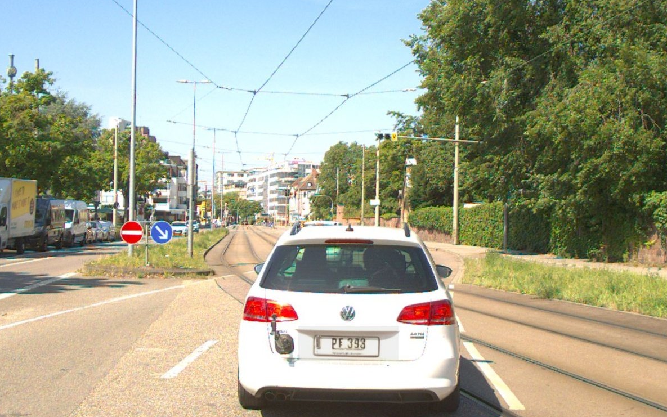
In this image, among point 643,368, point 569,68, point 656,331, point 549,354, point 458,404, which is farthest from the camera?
point 569,68

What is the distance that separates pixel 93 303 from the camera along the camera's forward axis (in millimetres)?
15486

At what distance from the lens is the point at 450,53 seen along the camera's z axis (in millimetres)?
38700

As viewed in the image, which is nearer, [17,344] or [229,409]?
[229,409]

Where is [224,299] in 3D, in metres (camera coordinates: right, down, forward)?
(-2.09, 1.66, 17.47)

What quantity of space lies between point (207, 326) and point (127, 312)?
7.24 feet

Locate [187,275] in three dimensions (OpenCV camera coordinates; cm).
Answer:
(-385, 168, 2386)

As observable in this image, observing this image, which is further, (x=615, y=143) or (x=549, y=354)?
(x=615, y=143)

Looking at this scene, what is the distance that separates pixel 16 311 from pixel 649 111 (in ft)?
82.2

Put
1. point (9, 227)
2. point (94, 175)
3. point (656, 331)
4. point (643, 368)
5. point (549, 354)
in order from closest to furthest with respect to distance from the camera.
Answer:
point (643, 368)
point (549, 354)
point (656, 331)
point (9, 227)
point (94, 175)

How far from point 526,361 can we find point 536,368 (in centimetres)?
43

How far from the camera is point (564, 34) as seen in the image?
3709 cm

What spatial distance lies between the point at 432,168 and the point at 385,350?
6552 cm

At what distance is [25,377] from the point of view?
845 centimetres

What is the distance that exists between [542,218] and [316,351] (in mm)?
39203

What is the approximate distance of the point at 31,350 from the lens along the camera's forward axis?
997 centimetres

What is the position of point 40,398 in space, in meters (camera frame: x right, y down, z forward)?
(-2.44, 1.51, 7.52)

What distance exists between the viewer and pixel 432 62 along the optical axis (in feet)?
136

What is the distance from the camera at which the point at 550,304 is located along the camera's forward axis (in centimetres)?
1737

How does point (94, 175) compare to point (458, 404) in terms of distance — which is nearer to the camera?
point (458, 404)

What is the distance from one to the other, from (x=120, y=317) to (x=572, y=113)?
22.3m

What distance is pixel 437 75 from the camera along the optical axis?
137 ft

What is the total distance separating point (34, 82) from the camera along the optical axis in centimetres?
5123
